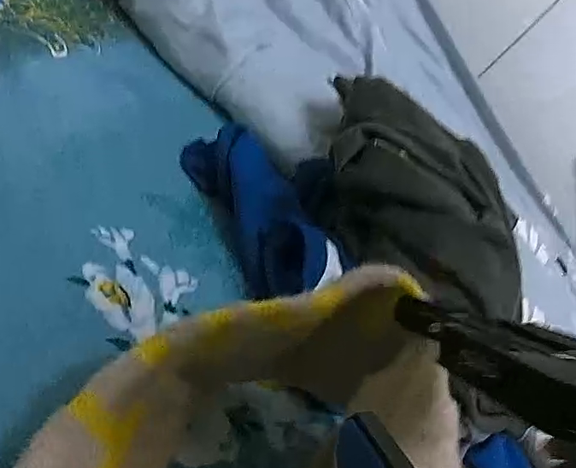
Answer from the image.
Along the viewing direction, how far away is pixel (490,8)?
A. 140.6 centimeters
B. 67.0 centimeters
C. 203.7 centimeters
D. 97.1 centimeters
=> A.
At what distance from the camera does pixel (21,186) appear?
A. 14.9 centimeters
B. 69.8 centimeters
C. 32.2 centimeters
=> C.
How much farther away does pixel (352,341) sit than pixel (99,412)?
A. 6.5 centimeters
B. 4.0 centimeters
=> B.
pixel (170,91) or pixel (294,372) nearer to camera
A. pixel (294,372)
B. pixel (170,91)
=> A.
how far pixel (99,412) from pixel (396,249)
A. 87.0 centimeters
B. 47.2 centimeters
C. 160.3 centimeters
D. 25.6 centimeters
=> D.
